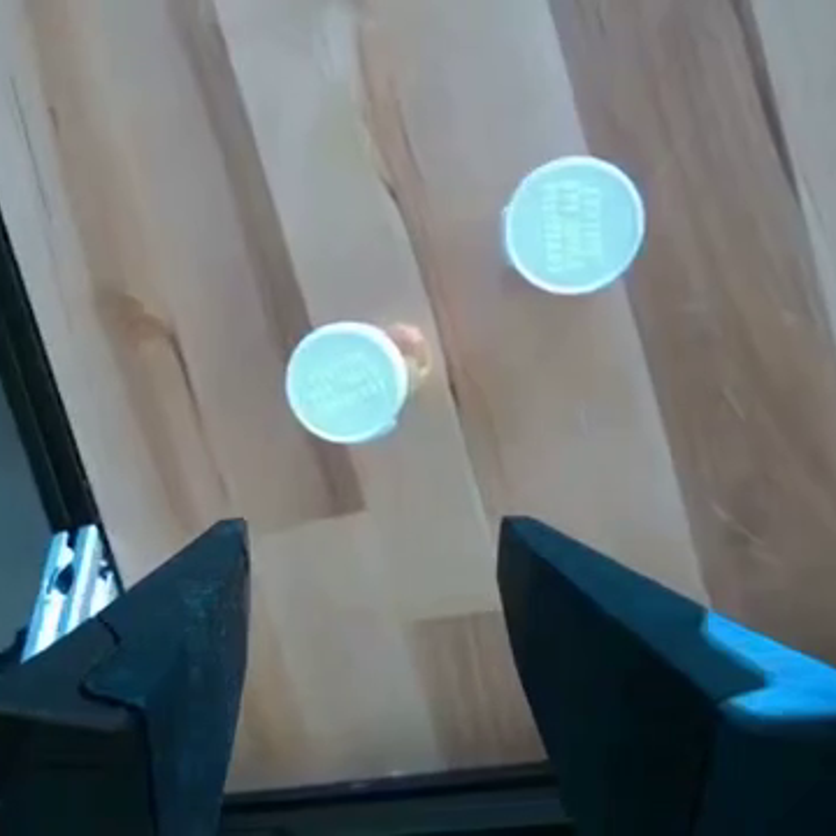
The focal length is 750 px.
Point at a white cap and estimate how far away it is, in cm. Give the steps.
Position in the image: (349, 368)
Edges: (286, 383), (407, 383)
Size in the image = 407 - 286 = 121 px
Physical size ≈ 2.7 cm
Distance = focal length × physical size / size in the image = 750 × 2.7 / 121 = 16.7 cm
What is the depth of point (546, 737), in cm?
9.1
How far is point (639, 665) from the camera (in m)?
0.07
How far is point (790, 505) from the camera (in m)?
0.20
